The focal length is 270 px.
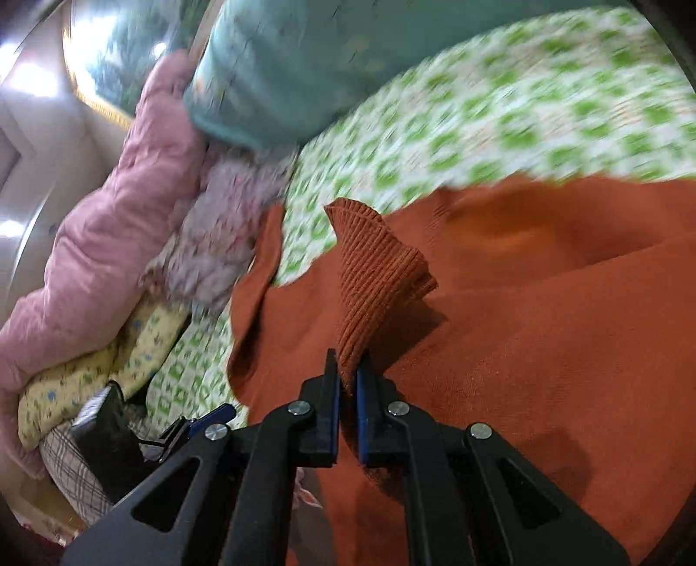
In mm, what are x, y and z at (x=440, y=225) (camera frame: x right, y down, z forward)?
(75, -51, 200)

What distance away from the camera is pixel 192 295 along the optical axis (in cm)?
53.5

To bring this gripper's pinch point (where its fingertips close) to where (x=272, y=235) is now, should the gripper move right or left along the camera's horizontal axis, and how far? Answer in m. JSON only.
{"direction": "left", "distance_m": 0.129}

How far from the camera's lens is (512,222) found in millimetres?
154

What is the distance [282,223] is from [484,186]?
0.356m

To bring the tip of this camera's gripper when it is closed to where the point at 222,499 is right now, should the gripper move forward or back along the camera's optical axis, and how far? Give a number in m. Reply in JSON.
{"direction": "back", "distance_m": 0.079}

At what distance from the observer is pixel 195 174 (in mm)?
516

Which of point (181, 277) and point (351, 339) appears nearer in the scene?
point (351, 339)

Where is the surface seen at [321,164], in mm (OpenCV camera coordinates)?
(-41, -208, 412)

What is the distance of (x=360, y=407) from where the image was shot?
84 mm

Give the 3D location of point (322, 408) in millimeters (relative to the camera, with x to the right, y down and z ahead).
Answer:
(-8, 39, 83)

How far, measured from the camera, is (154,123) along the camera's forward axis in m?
0.443

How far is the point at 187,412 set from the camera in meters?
0.421

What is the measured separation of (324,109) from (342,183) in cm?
16.8

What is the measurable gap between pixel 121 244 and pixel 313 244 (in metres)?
0.477

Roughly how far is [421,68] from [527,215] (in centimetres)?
28.1

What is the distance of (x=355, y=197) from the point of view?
326mm

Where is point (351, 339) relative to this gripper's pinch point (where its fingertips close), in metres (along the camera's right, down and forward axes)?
(0.001, -0.016, -0.022)

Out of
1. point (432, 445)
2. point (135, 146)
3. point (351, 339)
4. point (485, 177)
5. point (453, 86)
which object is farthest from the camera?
point (135, 146)

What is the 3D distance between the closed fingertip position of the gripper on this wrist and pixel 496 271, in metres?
0.107

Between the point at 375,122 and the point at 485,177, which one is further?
the point at 375,122

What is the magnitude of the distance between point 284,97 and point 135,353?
0.654 metres

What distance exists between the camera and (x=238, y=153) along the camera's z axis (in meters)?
0.533

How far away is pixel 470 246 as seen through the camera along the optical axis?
6.78 inches

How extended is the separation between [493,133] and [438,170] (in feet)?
0.229

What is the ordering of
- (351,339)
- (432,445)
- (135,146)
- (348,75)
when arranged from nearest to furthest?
1. (432,445)
2. (351,339)
3. (348,75)
4. (135,146)

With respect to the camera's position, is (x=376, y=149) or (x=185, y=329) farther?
(x=185, y=329)
